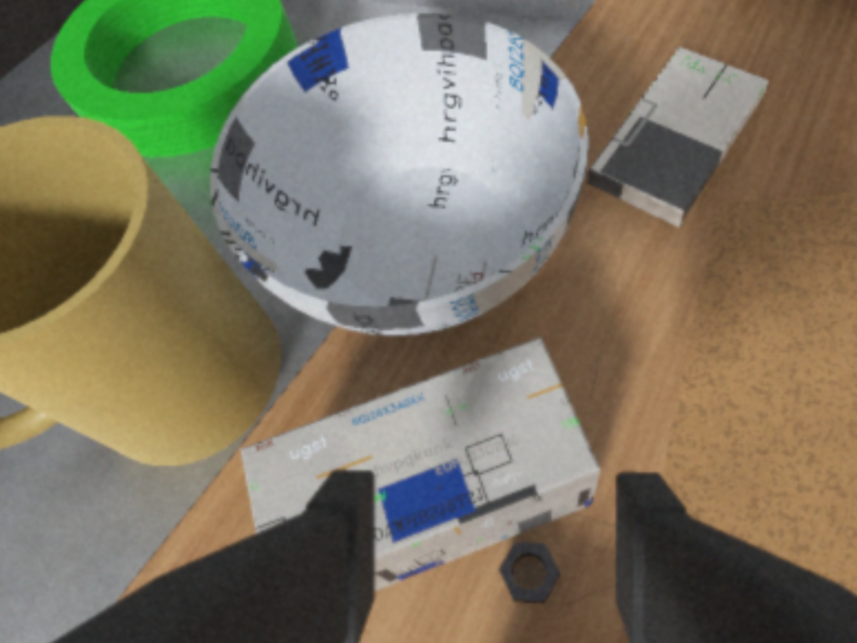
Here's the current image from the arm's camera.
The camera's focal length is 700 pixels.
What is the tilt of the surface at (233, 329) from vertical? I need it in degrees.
0
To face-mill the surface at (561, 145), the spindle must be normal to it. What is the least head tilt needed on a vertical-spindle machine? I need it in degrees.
72
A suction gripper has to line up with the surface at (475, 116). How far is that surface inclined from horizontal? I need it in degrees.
58
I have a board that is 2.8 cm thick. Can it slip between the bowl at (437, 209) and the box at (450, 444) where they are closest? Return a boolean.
False
